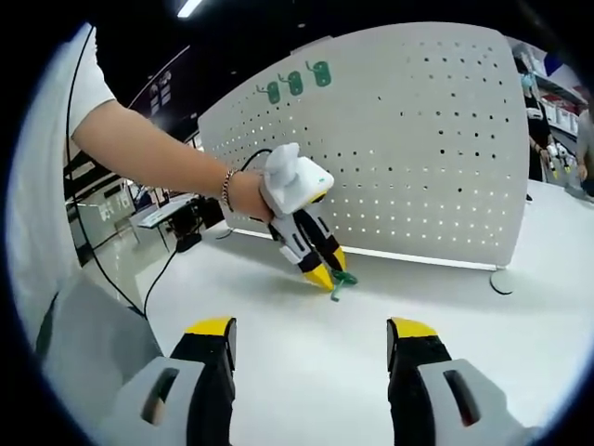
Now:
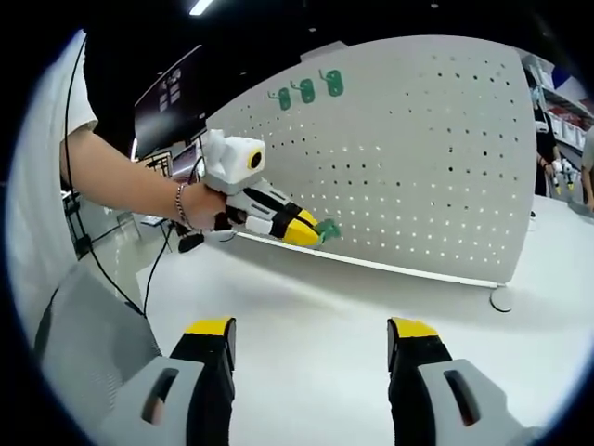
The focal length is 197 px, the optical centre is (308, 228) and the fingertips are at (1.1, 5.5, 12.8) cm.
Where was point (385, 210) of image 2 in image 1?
[379, 196]
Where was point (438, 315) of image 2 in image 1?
[438, 300]
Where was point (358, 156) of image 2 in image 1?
[349, 144]
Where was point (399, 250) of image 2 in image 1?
[395, 236]
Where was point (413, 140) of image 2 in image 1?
[403, 125]
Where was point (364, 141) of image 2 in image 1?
[353, 129]
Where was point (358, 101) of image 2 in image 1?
[346, 90]
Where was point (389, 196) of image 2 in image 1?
[381, 182]
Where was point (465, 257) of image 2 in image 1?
[462, 240]
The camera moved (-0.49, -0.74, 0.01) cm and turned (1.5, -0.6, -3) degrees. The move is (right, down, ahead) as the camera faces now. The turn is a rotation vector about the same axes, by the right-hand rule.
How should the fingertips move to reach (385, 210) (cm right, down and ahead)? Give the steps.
Match in image 1: (379, 196)
Lens distortion: small
Corrected for the turn = (379, 196) rotated by (-1.5, 0.6, 3) degrees = (383, 205)
Disparity in y = 205 − 210 = -5 px, too small to triangulate
Depth ≈ 28.5 cm
Right of the camera ≈ 11.9 cm
Down from the camera ≈ -2.8 cm
From the fingertips = (right, down, depth) − fingertips = (11.9, -2.8, 28.5) − (1.1, 5.5, 12.8) = (10.8, -8.3, 15.7) cm
Between the fingers? no
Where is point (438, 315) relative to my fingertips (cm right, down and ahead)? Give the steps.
Match in image 1: (438, 300)
Lens distortion: too large to triangulate
Depth ≈ 20.7 cm
Right of the camera ≈ 17.9 cm
Down from the camera ≈ 11.9 cm
From the fingertips = (right, down, depth) − fingertips = (17.9, 11.9, 20.7) − (1.1, 5.5, 12.8) = (16.8, 6.4, 7.9) cm
Between the fingers? no
